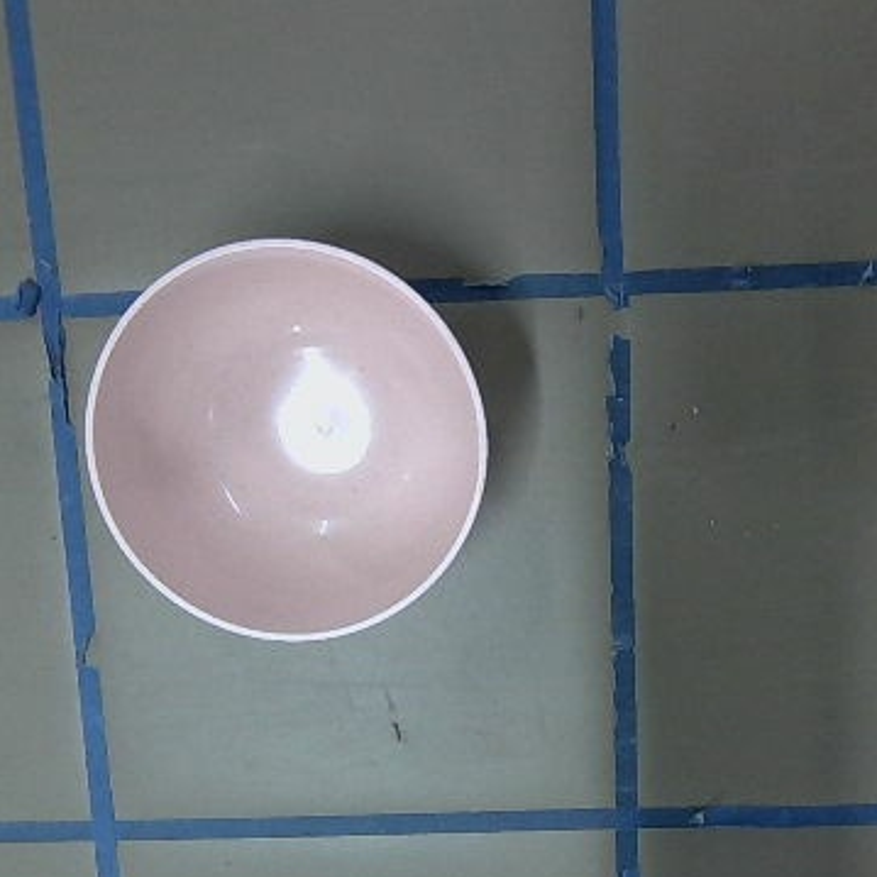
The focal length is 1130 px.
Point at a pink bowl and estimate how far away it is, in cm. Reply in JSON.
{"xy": [287, 411], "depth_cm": 47.9}
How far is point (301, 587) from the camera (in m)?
0.46
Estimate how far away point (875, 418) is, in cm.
47.8
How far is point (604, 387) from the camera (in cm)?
48.0
